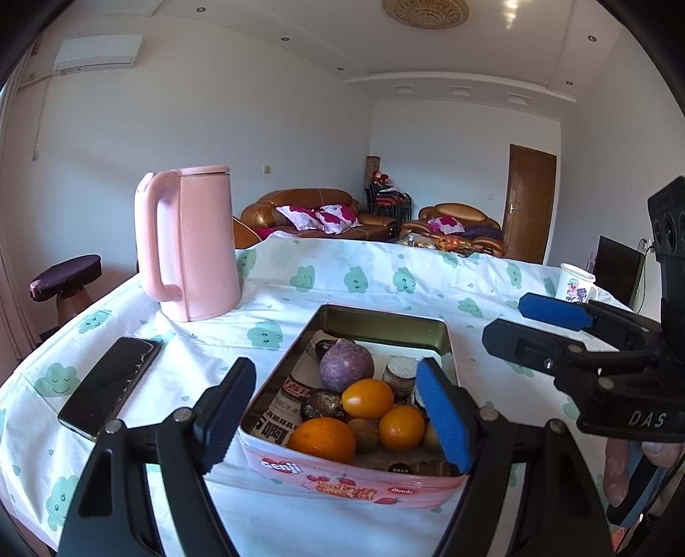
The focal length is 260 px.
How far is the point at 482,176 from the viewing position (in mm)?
3536

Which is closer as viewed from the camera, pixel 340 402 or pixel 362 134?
pixel 340 402

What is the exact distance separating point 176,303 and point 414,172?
4685mm

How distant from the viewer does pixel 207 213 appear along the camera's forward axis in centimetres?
31.1

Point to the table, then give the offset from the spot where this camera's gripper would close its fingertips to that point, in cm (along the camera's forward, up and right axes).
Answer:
[351,270], offset (35.8, 7.7, 3.1)

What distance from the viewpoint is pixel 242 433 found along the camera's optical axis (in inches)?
5.38

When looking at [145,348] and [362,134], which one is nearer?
[145,348]

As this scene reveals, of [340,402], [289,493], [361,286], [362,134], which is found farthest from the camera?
[362,134]

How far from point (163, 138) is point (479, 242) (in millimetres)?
3802

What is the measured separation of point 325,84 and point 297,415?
13.819 ft

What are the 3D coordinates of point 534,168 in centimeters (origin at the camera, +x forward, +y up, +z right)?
(298.8, 204.2, 327.7)

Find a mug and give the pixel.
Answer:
[573, 285]

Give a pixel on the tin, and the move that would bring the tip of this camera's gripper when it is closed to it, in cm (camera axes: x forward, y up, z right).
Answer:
(388, 324), offset (17.1, -0.1, 6.2)

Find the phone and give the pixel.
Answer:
[109, 386]

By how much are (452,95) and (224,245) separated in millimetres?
4696

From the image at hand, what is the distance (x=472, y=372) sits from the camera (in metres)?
0.26

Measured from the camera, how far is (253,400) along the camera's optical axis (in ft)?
0.54

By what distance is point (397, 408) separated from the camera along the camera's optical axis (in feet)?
0.60

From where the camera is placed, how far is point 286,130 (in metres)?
2.75

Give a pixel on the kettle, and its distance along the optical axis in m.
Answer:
(193, 244), 0.309 m

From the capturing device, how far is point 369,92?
11.963ft

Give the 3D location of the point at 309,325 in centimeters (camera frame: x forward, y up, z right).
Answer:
(27.0, -3.3, -2.6)
